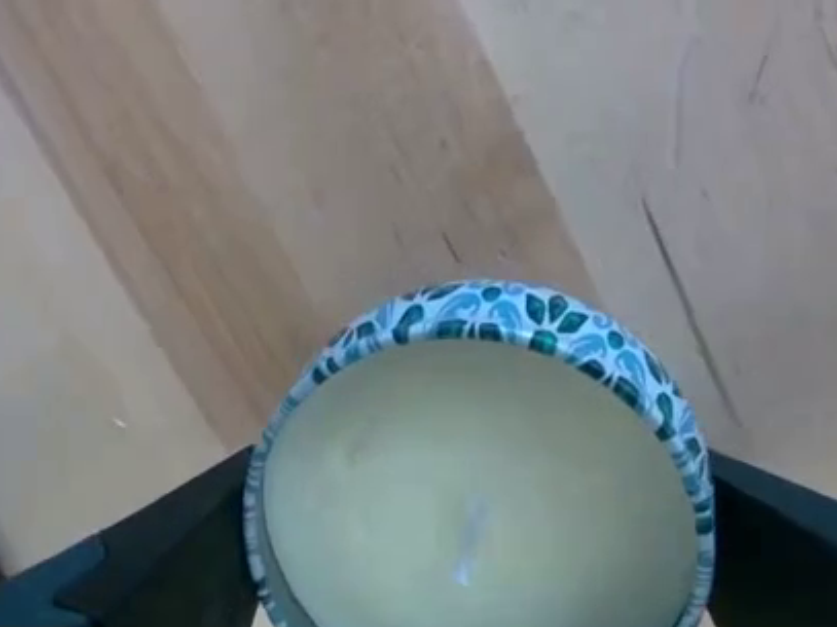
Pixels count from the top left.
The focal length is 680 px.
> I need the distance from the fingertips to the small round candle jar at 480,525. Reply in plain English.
The Euclidean distance from the gripper fingertips to the small round candle jar at 480,525 is 1.8 cm.
